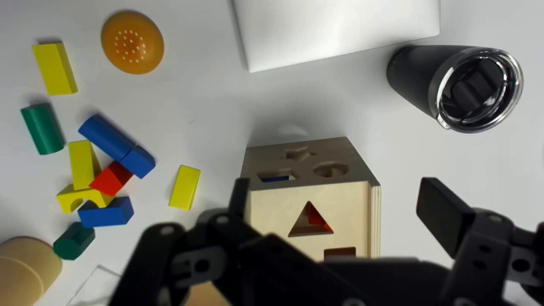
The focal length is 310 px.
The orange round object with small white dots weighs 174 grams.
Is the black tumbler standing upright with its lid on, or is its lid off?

Upright, with its lid on.

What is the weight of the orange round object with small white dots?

The orange round object weighs 174 grams.

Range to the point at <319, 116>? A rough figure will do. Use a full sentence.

The camera sees the point at <319, 116> at a depth of 0.41 metres.

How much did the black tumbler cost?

Can't tell from the photo.

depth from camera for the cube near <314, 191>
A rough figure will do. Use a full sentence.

The camera is separated from the cube near <314, 191> by 0.28 metres.

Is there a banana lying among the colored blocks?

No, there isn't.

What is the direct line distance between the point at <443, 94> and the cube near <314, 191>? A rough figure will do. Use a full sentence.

The point at <443, 94> and the cube near <314, 191> are 0.13 metres apart.

